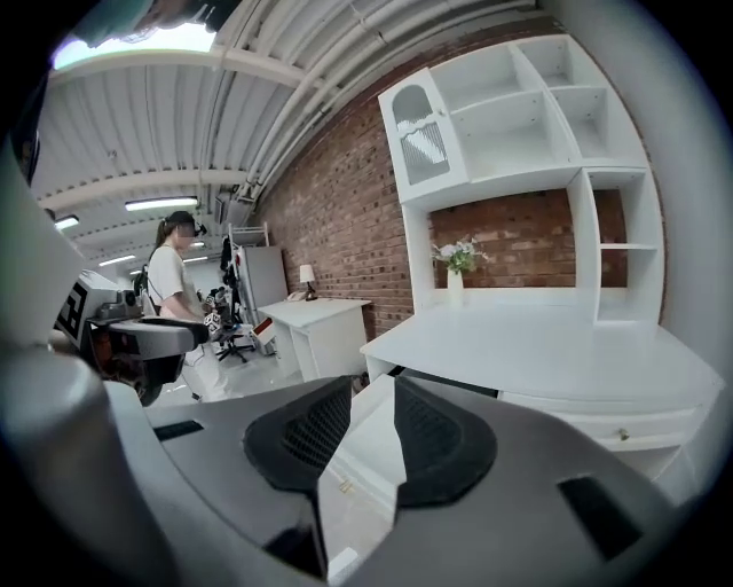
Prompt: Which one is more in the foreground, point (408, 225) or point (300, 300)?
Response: point (408, 225)

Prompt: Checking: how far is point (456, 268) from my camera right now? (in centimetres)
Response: 72.2

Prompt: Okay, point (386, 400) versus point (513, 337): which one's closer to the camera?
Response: point (513, 337)

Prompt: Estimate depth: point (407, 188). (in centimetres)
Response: 67.0

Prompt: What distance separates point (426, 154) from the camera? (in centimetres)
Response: 58.1

